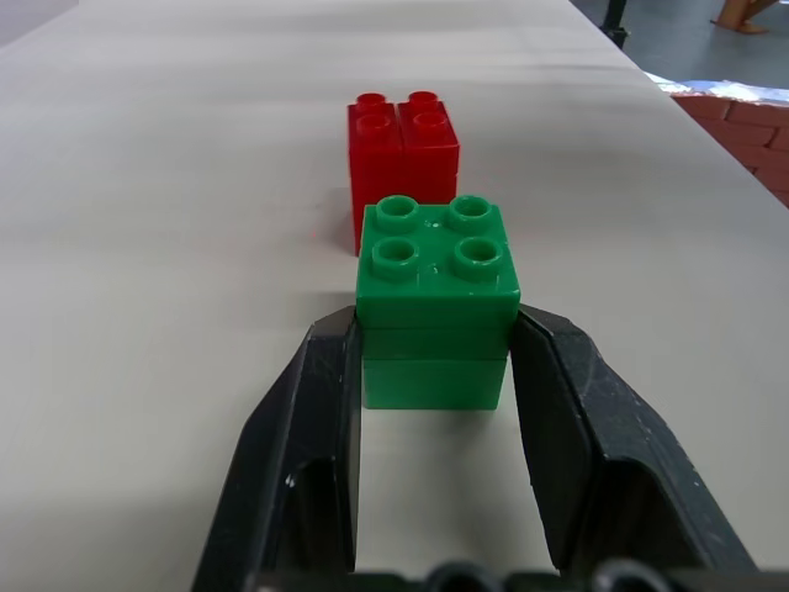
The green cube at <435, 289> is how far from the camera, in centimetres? 9.4 centimetres
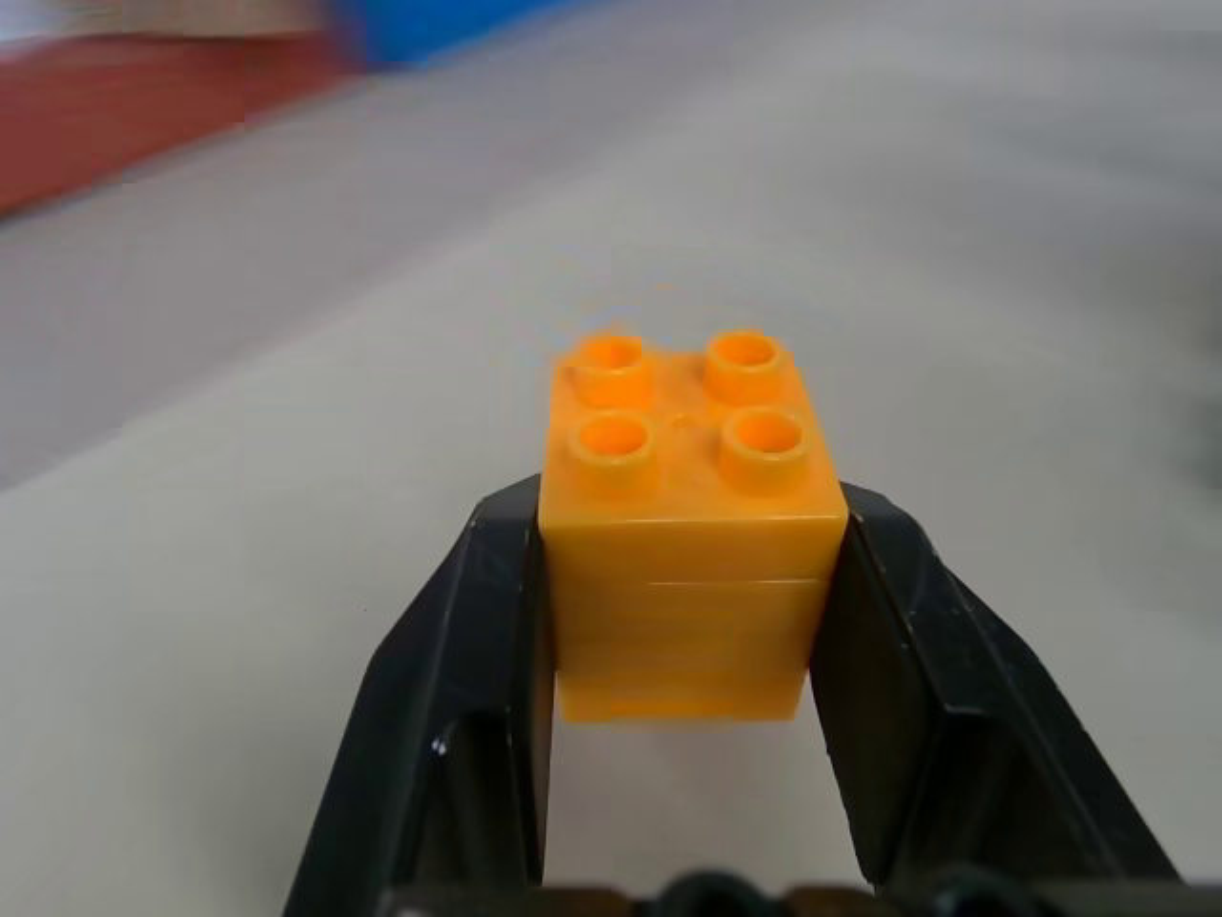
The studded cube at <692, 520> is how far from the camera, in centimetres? 7.5 centimetres
